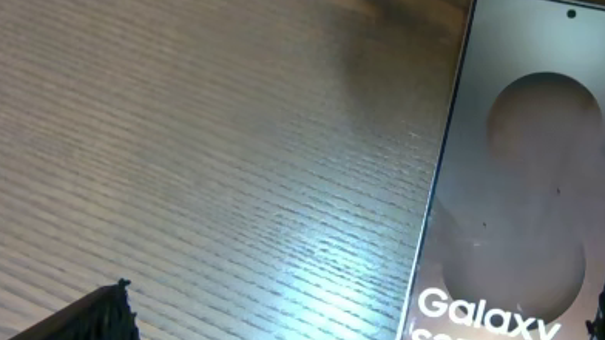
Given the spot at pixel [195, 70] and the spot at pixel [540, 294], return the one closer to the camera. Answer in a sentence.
That would be the spot at pixel [540, 294].
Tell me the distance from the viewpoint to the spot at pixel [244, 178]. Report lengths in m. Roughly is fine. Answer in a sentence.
I'd estimate 0.23 m.
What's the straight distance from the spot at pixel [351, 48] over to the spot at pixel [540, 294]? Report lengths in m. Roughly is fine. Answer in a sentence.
My estimate is 0.13 m.
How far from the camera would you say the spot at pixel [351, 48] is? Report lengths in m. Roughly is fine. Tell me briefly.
Roughly 0.21 m from the viewpoint.
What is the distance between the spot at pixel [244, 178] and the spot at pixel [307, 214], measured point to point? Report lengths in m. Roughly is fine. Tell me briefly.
Straight line: 0.03 m.
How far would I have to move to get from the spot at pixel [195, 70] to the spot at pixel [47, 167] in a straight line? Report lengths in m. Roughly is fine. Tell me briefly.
Looks like 0.08 m.
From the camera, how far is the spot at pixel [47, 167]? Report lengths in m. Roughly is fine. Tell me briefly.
Depth: 0.25 m.
